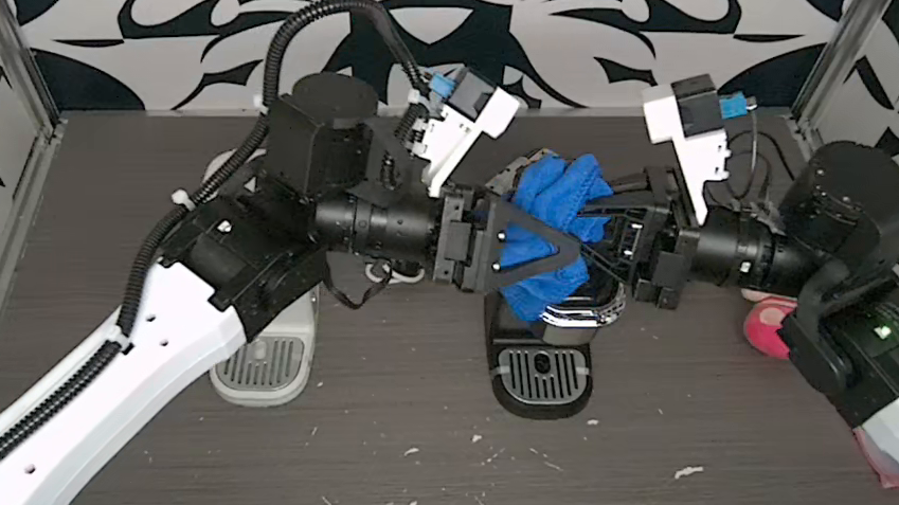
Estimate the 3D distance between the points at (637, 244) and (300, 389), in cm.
50.9
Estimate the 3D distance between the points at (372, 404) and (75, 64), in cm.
67.0
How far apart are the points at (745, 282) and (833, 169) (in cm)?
9.9
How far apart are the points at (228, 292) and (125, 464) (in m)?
0.12
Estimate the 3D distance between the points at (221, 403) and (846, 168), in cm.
69.2
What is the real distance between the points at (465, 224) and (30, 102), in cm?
90.8
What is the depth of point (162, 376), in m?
0.46
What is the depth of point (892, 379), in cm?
47.4
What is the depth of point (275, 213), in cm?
53.4
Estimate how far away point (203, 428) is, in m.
0.92
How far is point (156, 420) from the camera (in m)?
0.48
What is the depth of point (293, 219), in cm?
52.8
